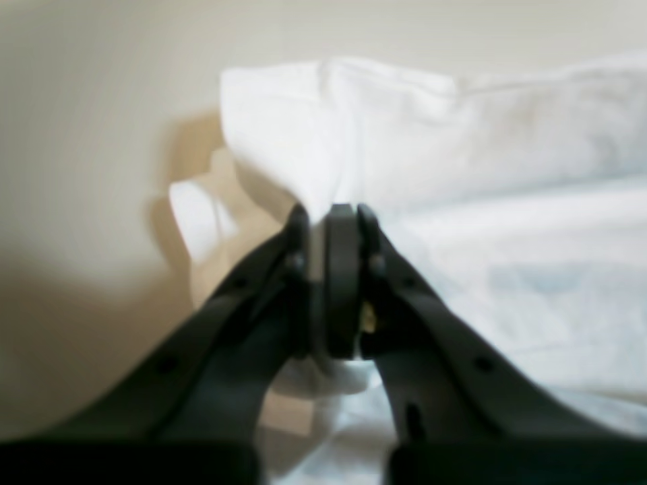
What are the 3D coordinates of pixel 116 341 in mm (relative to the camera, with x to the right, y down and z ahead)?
(-107, 52, 191)

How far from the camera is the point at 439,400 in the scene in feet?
0.21

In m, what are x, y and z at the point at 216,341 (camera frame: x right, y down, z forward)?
(-0.020, 0.018, 0.069)

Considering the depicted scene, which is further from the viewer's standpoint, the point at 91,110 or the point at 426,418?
the point at 91,110

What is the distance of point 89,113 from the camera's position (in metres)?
0.18

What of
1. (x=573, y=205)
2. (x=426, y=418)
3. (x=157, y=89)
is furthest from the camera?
(x=157, y=89)

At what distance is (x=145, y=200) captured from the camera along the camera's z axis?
17.6 cm

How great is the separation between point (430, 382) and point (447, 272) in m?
0.07

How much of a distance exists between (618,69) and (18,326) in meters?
0.31

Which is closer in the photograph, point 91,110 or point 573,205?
point 573,205

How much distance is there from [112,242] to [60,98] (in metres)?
0.08

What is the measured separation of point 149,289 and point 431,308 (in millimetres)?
150

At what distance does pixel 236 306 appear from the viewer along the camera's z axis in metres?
0.08

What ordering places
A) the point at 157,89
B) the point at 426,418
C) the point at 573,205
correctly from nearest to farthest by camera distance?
the point at 426,418
the point at 573,205
the point at 157,89

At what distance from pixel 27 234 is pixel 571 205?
26.0cm

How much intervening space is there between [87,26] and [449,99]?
17.8cm

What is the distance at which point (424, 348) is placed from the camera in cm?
7.3

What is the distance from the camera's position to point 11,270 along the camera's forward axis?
0.683 ft

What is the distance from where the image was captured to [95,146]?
183 millimetres

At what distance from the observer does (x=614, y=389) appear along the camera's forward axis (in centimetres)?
12.7

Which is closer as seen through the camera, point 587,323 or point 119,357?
point 587,323

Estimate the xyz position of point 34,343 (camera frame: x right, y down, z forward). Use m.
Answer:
(-0.166, 0.058, 0.211)

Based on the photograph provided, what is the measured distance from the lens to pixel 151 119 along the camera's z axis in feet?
0.57
